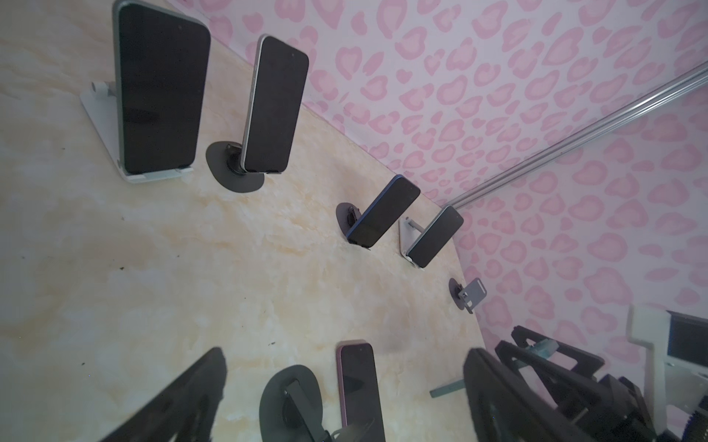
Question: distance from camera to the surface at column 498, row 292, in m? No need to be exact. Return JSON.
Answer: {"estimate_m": 0.79}

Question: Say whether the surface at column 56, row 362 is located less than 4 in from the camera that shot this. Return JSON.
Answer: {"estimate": false}

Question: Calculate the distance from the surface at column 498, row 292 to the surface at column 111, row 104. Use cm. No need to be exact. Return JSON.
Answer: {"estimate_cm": 97}

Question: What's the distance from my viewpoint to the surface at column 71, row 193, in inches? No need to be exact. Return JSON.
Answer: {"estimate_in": 9}

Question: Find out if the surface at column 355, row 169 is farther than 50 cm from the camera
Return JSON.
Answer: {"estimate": true}

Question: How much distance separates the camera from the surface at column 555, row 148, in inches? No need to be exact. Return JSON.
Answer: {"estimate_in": 30}

